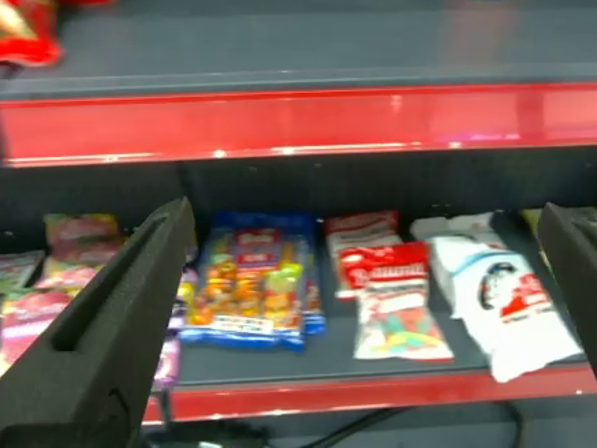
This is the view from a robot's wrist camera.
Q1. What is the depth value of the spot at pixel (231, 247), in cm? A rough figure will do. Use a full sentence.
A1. The spot at pixel (231, 247) has a depth from the camera of 65 centimeters.

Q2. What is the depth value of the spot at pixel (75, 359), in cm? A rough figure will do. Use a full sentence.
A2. The spot at pixel (75, 359) has a depth from the camera of 8 centimeters.

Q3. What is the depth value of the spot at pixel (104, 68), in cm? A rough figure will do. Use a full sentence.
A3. The spot at pixel (104, 68) has a depth from the camera of 30 centimeters.

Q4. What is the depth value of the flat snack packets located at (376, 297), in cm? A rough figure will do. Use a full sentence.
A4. The flat snack packets located at (376, 297) has a depth from the camera of 58 centimeters.

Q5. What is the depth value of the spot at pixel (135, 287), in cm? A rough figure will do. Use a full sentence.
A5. The spot at pixel (135, 287) has a depth from the camera of 10 centimeters.

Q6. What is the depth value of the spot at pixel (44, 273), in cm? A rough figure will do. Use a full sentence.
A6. The spot at pixel (44, 273) has a depth from the camera of 70 centimeters.

